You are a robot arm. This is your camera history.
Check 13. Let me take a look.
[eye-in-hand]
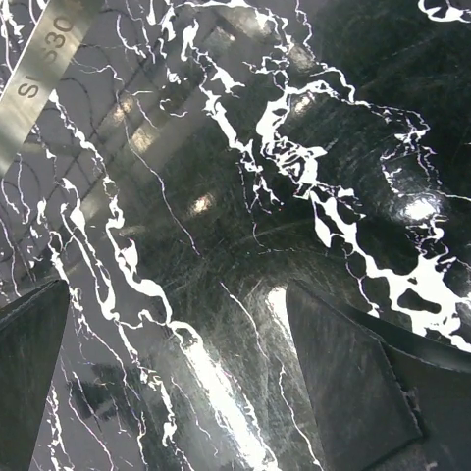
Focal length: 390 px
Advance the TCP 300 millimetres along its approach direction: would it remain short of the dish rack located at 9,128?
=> No.
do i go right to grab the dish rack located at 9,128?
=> No.
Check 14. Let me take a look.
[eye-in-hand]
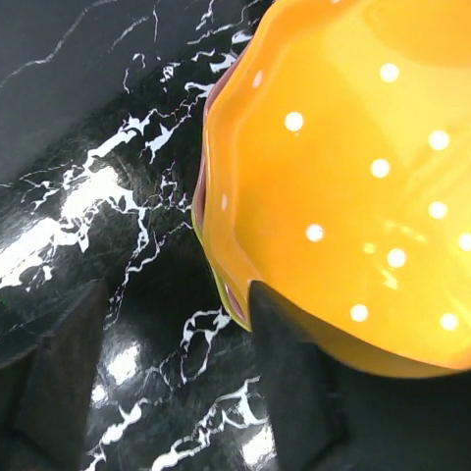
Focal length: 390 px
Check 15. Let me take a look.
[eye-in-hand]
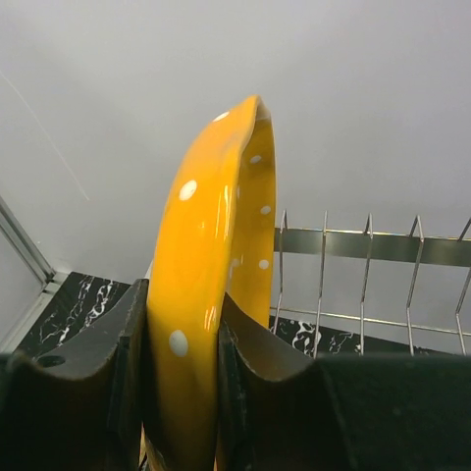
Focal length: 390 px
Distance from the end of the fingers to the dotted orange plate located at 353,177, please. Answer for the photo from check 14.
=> ~95 millimetres.
